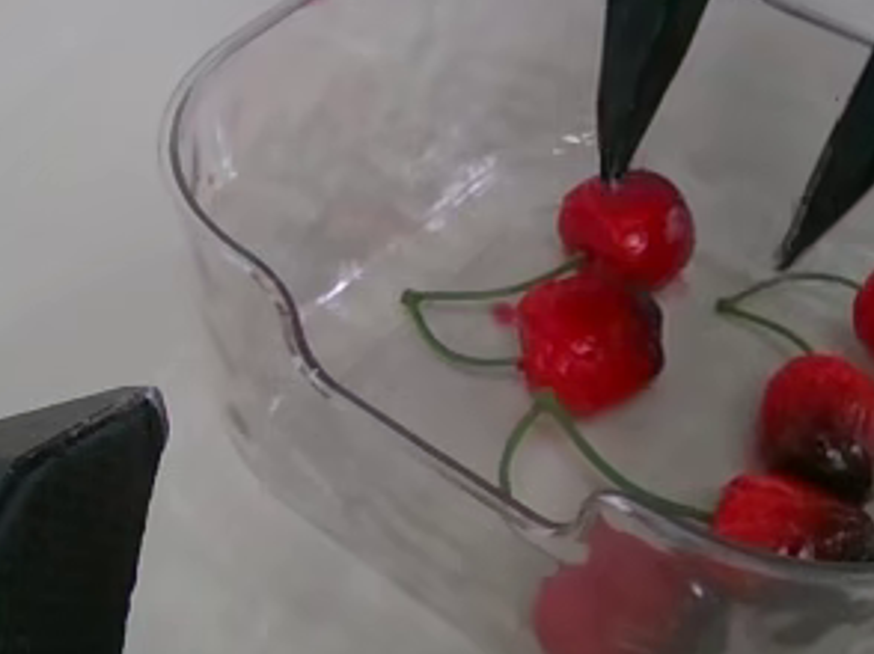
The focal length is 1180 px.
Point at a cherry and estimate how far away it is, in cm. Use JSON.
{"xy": [628, 221], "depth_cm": 25.6}
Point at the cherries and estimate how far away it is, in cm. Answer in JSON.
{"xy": [584, 340], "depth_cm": 24.0}
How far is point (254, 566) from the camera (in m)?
0.221
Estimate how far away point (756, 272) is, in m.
0.280
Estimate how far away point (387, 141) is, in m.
0.295
